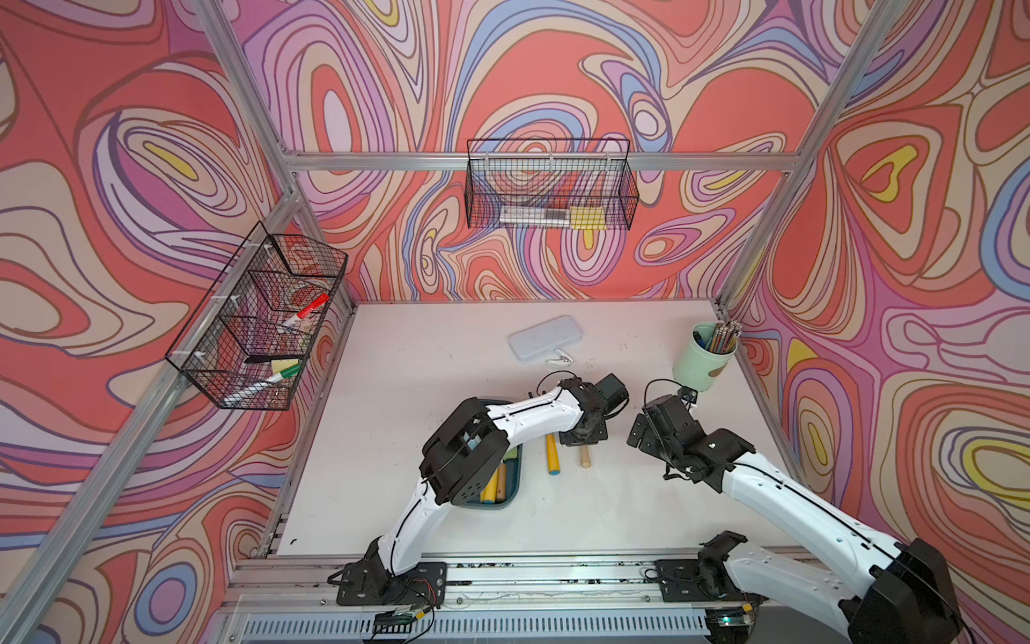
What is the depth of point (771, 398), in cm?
106.4
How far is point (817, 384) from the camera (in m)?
0.876
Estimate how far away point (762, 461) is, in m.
0.547
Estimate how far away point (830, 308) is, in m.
0.843
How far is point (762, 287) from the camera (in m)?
1.091
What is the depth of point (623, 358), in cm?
110.4
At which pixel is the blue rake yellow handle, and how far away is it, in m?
(554, 468), 0.877 m
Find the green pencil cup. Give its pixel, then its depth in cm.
(698, 367), 94.7 cm
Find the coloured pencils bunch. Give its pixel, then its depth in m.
(723, 339), 0.925 m
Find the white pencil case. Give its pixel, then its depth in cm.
(539, 339), 112.4 cm
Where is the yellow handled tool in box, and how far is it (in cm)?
(490, 494), 81.7 cm
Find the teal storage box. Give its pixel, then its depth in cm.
(512, 474), 88.0 cm
